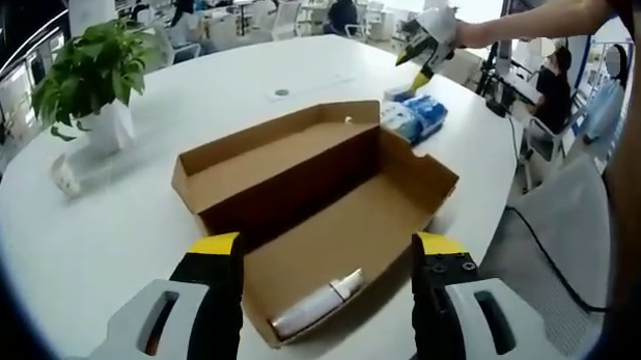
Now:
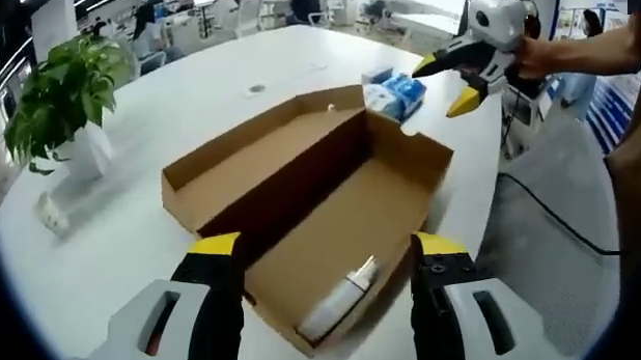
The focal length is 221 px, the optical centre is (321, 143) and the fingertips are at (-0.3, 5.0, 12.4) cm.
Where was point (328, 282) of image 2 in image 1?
[312, 284]
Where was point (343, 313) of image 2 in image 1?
[318, 317]
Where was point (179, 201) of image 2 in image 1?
[189, 186]
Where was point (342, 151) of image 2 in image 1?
[351, 164]
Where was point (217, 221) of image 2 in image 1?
[219, 207]
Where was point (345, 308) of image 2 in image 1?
[321, 313]
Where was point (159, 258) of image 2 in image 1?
[160, 236]
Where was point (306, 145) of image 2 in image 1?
[316, 152]
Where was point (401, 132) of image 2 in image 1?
[411, 152]
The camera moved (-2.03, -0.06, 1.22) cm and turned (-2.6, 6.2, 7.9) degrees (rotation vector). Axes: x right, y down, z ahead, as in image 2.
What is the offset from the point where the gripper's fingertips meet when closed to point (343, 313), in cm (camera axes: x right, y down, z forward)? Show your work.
In image 1: (318, 317)
Lens distortion: significant, but it mostly cancels in the depth
With the camera's turn undone = (318, 317) rotated by (2.6, -6.2, -7.9) degrees = (317, 302)
Parallax in x = 317 - 343 = -26 px
Pixels from centre = 317 - 321 = -4 px
Depth = (focal length * move right - pixels from centre * move ahead) / parallax = (221 * (-2.03) - (-4) * 1.22) / (-26) = (-448.63 - (-4.88)) / (-26) = -443.75 / (-26) = 17.1 cm
Right of the camera ~ 2.2 cm
Down from the camera ~ 16.9 cm
From the fingertips = (right, down, depth) - fingertips = (2.2, 16.9, 17.1) - (-0.3, 5.0, 12.4) = (2.5, 11.9, 4.7) cm
Between the fingers? no
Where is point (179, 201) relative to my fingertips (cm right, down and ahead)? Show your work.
In image 1: (189, 186)
Lens distortion: too large to triangulate
Estimated depth ~ 24.1 cm
Right of the camera ~ -18.8 cm
Down from the camera ~ 7.7 cm
From the fingertips = (right, down, depth) - fingertips = (-18.8, 7.7, 24.1) - (-0.3, 5.0, 12.4) = (-18.5, 2.7, 11.7) cm
Between the fingers? no
